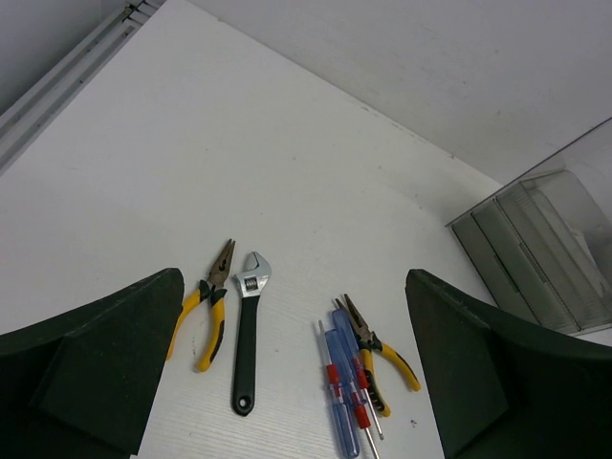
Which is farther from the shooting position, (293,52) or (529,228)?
(293,52)

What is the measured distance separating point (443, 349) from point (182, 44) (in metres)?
0.655

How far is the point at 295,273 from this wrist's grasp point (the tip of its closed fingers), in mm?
353

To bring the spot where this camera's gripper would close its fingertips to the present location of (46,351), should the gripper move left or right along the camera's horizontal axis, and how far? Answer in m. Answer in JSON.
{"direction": "left", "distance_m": 0.045}

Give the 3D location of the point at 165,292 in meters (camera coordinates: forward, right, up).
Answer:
(0.132, -0.051, -0.020)

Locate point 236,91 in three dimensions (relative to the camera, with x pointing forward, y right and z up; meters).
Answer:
(0.616, -0.119, 0.237)

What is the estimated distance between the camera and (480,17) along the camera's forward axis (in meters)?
0.605

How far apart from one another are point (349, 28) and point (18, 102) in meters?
0.521

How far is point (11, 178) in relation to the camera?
396mm

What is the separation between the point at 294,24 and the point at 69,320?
2.308 ft

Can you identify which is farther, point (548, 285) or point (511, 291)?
point (511, 291)

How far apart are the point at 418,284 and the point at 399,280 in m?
0.459

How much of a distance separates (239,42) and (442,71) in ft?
1.240

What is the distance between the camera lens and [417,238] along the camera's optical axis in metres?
0.646

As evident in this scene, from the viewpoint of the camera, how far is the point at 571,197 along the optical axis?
681 mm

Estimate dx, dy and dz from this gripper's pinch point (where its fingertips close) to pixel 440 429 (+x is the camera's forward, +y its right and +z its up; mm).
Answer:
(-35, 47, -44)

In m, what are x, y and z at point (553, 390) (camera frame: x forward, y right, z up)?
(0.062, 0.041, -0.026)

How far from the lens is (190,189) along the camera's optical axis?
1.606ft

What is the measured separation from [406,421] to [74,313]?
1.553 feet

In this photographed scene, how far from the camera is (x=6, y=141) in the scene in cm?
43.3

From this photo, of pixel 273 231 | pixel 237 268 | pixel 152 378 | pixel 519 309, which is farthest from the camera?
pixel 519 309

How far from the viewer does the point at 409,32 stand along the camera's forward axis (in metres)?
0.645

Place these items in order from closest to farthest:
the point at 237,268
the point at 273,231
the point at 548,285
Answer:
the point at 237,268 → the point at 273,231 → the point at 548,285

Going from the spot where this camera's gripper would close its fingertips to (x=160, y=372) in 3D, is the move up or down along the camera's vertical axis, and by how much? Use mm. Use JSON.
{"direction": "down", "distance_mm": 31}

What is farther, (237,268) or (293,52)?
(293,52)

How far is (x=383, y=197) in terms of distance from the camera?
0.658 metres

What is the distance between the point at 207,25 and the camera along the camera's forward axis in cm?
65.9
